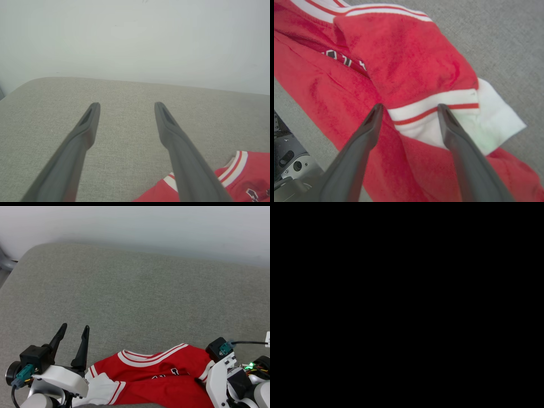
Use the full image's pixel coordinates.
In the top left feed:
**Question:** Please tell me the depth of the spot at pixel <30, 61> as seen from the camera. (Unit: m) Tell me briefly.
**Answer:** Approximately 0.615 metres.

**Question:** As seen in the photo, which lies farther from the camera: the garment at <256, 174> or the spot at pixel <203, 20>? Tell me briefly.
**Answer:** Farther: the spot at pixel <203, 20>

**Question:** distance from the spot at pixel <196, 118> to the garment at <256, 174>, in m? Tell me briefly.
**Answer:** About 0.161 metres.

